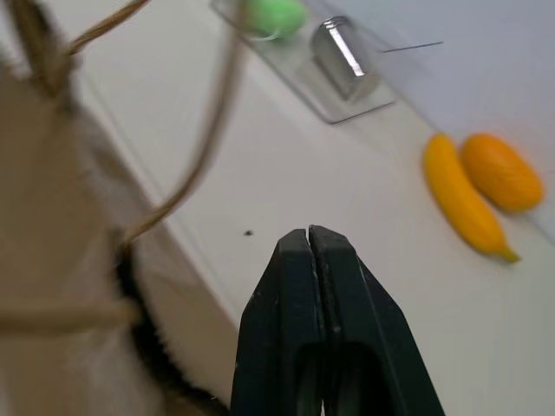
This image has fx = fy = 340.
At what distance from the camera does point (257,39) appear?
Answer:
0.422 meters.
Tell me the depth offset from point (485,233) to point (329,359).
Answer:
-0.287 meters.
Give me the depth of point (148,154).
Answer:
0.273 meters.
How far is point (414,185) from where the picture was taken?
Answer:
0.402 meters.
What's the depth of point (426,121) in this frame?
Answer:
0.481 meters.
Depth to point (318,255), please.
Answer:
0.075 meters.
